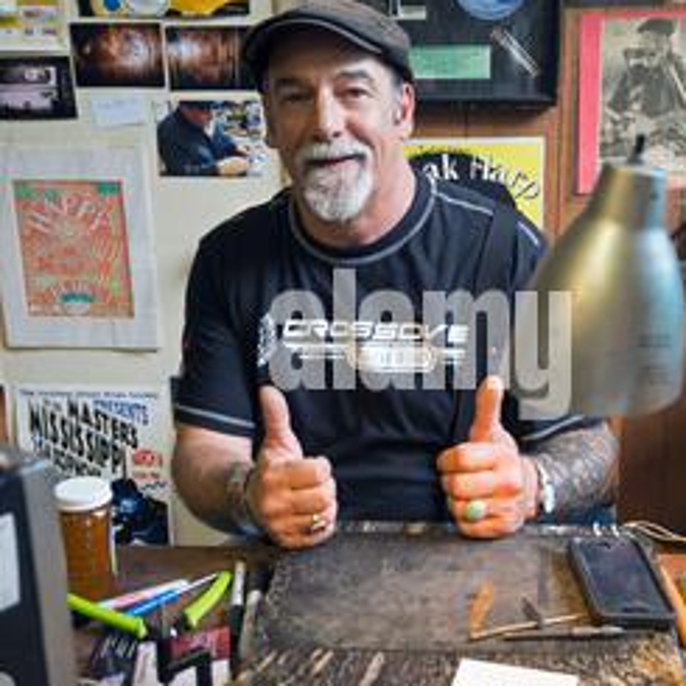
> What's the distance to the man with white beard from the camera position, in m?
1.72
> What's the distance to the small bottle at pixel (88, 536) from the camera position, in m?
1.36
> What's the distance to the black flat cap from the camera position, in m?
1.61
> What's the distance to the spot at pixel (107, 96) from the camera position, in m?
2.16
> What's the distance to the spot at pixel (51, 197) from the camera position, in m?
2.23
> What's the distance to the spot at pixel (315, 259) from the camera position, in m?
1.73
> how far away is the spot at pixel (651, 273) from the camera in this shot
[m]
1.00
